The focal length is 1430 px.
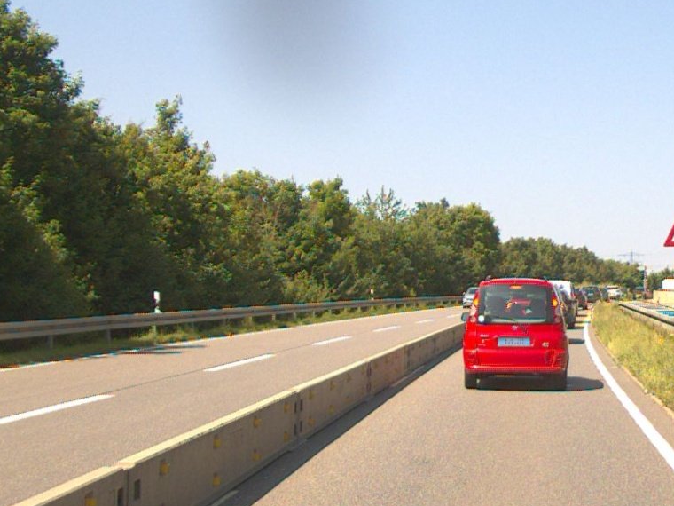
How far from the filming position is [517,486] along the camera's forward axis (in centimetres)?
1116

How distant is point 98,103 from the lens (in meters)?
45.7

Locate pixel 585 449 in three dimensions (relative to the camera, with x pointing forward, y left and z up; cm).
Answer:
(1363, -239, -181)

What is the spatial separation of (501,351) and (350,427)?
582cm

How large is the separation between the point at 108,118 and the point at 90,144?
8.23 feet

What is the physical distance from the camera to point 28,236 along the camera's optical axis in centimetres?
3432

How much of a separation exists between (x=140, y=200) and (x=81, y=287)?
954cm

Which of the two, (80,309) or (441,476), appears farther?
(80,309)

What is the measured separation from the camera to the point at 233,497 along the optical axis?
10731 millimetres

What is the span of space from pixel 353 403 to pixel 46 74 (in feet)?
86.4

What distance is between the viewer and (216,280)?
176 ft

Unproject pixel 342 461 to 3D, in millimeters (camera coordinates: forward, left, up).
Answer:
(12899, -53, -1771)

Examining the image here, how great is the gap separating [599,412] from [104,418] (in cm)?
602

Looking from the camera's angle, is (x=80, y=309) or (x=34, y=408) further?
(x=80, y=309)

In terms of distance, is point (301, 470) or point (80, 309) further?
point (80, 309)

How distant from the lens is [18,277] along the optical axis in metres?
34.7

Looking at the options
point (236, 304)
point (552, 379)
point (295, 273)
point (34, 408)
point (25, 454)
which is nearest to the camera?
point (25, 454)

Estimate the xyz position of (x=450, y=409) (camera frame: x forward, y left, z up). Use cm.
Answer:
(1845, -146, -192)

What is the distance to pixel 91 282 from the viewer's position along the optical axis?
43.7m

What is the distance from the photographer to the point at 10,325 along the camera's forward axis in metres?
29.3

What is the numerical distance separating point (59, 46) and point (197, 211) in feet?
39.1

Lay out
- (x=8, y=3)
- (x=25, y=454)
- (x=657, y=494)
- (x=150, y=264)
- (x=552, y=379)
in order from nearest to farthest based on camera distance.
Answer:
(x=657, y=494) < (x=25, y=454) < (x=552, y=379) < (x=8, y=3) < (x=150, y=264)

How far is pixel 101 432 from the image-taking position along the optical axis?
15595 mm
